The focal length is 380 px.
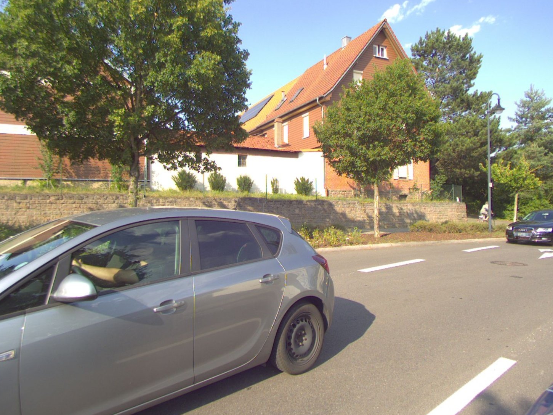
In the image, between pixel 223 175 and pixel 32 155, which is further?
pixel 223 175

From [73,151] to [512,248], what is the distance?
14666 millimetres

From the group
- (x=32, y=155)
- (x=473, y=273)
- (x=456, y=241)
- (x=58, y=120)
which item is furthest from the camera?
(x=32, y=155)

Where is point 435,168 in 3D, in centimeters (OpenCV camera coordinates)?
(1375, -327, 3365)

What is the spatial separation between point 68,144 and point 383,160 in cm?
1139

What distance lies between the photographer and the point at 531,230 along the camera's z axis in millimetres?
15703

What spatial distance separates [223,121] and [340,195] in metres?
16.1

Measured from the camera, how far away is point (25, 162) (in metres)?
18.3

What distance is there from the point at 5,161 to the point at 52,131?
11.8 metres

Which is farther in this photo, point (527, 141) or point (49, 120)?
point (527, 141)

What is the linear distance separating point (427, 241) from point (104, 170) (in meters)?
16.3

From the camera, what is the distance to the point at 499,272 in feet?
29.1

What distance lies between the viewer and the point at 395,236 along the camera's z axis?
16.1 m

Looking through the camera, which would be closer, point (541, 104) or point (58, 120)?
point (58, 120)

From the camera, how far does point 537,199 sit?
111 feet

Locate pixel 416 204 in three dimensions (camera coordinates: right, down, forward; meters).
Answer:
(9.30, -0.22, 25.81)

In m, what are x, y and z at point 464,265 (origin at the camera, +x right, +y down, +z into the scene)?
(4.70, 1.39, 9.79)

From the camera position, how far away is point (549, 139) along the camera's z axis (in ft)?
108

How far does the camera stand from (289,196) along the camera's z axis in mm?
22572

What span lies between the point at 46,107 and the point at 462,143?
27.6m

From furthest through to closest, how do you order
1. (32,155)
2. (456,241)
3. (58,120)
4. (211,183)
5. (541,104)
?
(541,104), (211,183), (32,155), (456,241), (58,120)

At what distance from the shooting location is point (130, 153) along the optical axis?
33.9 feet

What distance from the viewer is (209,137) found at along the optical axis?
11477 millimetres
